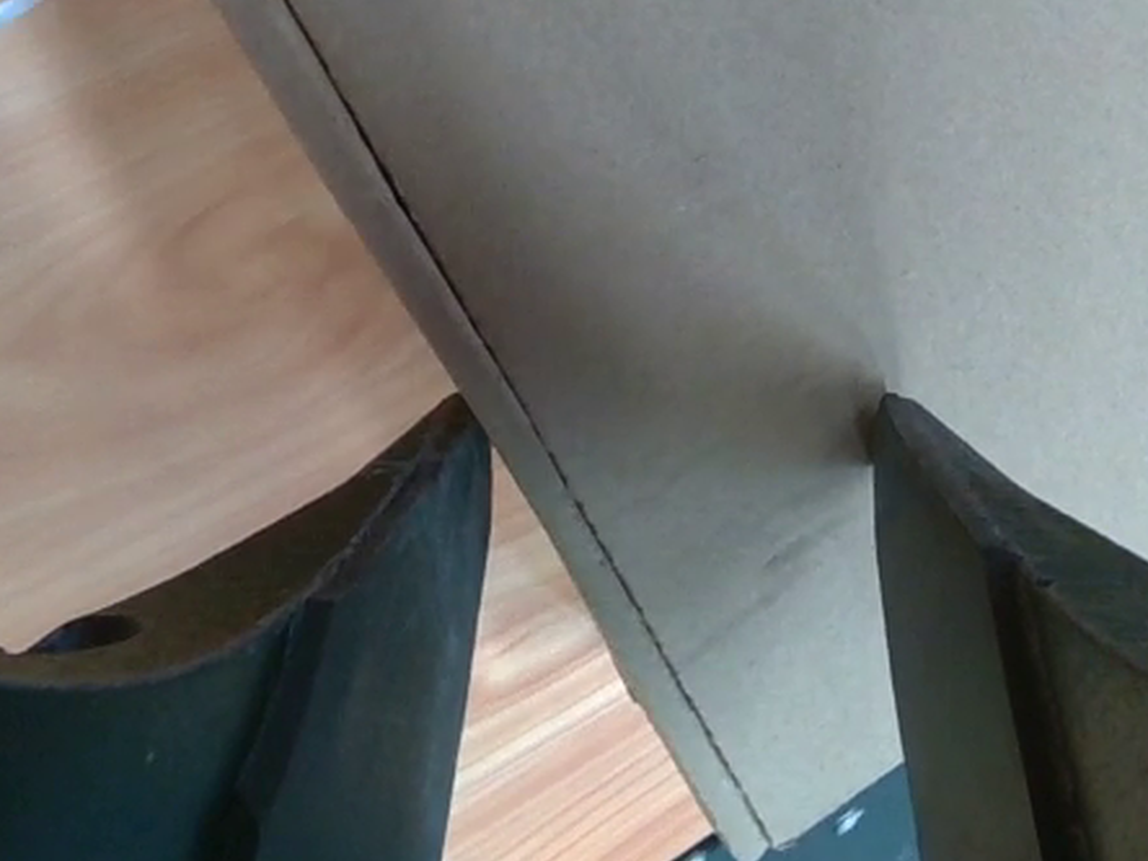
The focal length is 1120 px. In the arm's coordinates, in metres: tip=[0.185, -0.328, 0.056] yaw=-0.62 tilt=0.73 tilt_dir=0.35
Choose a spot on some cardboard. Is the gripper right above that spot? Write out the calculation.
Cardboard: pixel (1043, 42)
Where the gripper would land: (684, 418)
Error right in the picture ≈ 0.043 m
Error up in the picture ≈ 0.049 m
Picture right, in the arm's axes = (cos(yaw), sin(yaw)) = (cos(-0.62), sin(-0.62)) = (0.814, -0.581)
Picture up, in the arm's axes = (-sin(yaw), cos(yaw)) = (0.581, 0.814)
Move = error right × picture right + error up × picture up = 0.043 × (0.814, -0.581) + 0.049 × (0.581, 0.814) = (0.063, 0.015) m
New position = tip + move = (0.185, -0.328) + (0.063, 0.015) = (0.248, -0.313) m
Length of the move = √(0.063² + 0.015²) = 0.065 m
Lined up (within 0.02 m)? 0.065 ≥ 0.02, so no
